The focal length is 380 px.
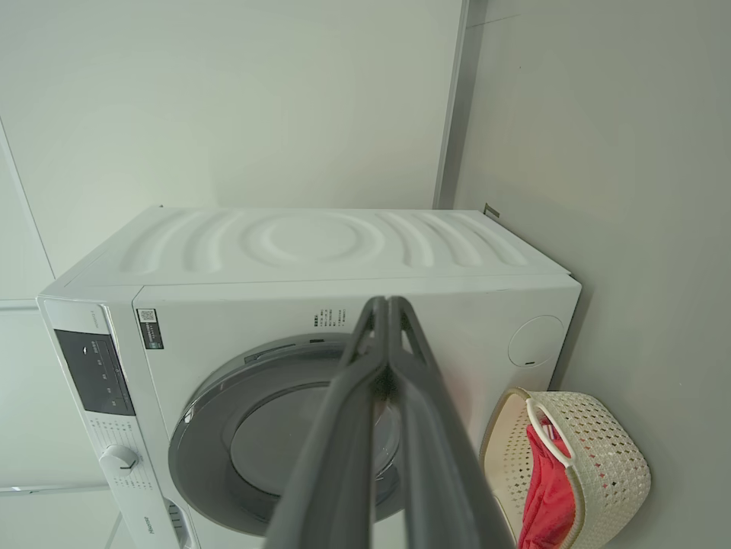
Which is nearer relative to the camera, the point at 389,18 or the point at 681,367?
the point at 681,367

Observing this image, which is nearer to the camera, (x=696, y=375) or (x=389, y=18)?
(x=696, y=375)

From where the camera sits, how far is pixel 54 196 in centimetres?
95.7

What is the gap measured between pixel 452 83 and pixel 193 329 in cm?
92.1

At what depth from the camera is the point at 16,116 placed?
0.872 metres

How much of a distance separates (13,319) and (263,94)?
964 millimetres

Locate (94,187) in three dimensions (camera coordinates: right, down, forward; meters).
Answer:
(-0.691, -0.222, 0.966)

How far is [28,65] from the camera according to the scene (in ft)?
2.750

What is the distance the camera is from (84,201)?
975 mm

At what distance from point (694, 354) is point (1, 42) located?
4.557 ft

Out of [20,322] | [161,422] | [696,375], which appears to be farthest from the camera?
[20,322]

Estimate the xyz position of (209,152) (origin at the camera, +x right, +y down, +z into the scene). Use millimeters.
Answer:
(-404, -313, 990)

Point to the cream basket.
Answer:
[611,466]

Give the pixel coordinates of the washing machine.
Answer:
(314, 251)

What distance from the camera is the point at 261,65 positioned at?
3.042 ft

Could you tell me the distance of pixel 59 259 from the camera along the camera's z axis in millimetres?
1012

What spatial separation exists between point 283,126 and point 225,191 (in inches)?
9.27

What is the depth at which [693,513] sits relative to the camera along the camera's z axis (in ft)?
1.356

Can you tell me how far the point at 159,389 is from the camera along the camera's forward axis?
1.750 feet
